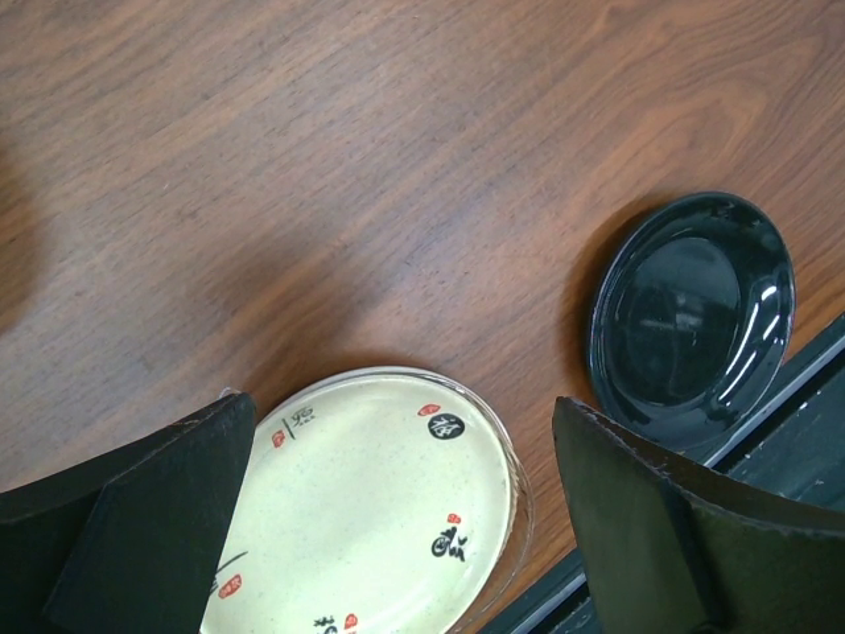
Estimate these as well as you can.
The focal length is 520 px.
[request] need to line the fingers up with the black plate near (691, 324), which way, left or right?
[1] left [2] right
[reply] 2
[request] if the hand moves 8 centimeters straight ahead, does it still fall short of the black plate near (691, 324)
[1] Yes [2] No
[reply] 1
